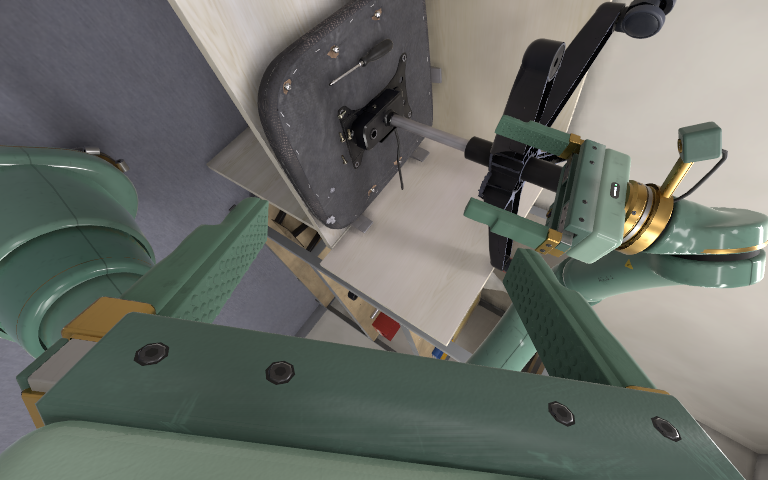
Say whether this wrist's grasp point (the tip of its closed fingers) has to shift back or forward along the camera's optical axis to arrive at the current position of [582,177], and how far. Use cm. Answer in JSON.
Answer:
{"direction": "forward", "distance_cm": 16.3}

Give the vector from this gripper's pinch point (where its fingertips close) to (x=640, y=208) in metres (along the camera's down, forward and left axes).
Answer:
(-0.029, 0.145, -0.222)

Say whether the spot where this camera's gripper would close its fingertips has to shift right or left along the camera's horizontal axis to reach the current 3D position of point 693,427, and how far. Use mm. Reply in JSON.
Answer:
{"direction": "right", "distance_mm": 55}

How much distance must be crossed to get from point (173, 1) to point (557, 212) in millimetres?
600

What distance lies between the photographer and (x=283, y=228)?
5.630 ft

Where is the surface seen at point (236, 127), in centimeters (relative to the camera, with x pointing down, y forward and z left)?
(-48.7, 146.1, 63.9)

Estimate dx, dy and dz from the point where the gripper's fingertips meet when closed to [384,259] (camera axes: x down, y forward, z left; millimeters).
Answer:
(58, 880, 2)

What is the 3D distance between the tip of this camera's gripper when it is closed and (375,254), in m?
0.897

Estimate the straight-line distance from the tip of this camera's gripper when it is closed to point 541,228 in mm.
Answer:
202

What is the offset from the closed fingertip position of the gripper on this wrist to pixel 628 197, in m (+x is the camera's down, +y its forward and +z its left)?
(-0.040, 0.151, -0.216)

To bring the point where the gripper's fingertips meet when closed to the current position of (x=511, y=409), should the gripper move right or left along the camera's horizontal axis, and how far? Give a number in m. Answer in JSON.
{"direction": "right", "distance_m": 0.019}

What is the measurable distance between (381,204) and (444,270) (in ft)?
1.069

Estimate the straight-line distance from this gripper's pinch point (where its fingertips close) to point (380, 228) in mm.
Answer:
944

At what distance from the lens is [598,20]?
1.979ft

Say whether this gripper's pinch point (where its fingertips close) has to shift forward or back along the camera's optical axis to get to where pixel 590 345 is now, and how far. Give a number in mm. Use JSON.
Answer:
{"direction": "back", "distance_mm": 52}

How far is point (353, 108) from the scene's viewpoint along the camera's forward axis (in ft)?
2.637

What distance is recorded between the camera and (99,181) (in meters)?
0.926

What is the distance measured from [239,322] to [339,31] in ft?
5.864

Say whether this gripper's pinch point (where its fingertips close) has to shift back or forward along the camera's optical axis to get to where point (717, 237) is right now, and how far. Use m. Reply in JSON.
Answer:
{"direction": "forward", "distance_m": 0.130}

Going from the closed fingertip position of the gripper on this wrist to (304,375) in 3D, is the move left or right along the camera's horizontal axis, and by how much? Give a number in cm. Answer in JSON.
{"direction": "left", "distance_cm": 1.7}
